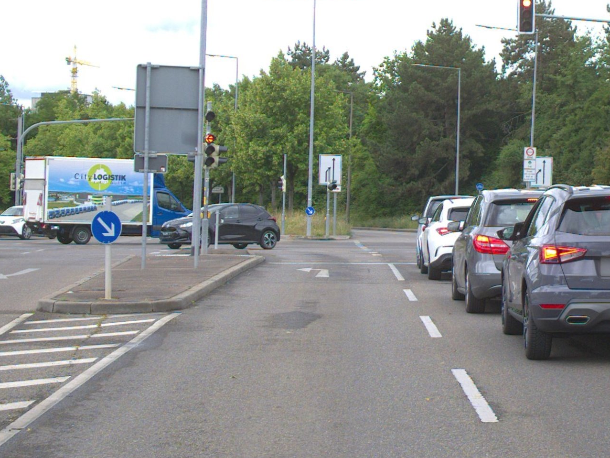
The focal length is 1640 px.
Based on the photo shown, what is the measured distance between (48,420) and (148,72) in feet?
63.5

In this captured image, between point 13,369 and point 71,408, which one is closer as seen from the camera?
point 71,408

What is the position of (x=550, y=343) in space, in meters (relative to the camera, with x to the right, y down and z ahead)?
(2.10, 0.97, 13.95)

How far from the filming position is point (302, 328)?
58.8ft

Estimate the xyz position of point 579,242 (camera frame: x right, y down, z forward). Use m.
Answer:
(2.32, 0.12, 13.76)

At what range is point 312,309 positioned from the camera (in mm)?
21223

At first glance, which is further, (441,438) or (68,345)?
(68,345)

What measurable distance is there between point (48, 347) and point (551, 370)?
4.86 metres

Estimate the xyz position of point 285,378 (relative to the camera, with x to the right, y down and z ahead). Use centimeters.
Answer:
(-15, 118, 1309)

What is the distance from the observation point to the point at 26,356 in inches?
579

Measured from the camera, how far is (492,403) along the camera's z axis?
11.6 metres

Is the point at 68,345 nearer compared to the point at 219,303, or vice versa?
the point at 68,345

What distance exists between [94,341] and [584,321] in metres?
5.21

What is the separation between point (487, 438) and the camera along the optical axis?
10035mm

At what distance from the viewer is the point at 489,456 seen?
922cm

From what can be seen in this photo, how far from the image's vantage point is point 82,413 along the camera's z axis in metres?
11.0

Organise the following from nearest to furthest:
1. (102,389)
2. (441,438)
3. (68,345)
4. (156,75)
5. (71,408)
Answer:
(441,438) < (71,408) < (102,389) < (68,345) < (156,75)

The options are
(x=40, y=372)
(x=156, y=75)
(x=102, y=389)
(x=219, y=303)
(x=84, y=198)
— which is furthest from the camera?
(x=84, y=198)

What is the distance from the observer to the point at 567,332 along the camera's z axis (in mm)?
13585

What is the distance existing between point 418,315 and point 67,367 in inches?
279

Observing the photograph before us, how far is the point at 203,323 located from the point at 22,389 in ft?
20.2

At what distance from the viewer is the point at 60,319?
62.3 feet

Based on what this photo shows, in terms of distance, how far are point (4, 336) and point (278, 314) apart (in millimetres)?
4490
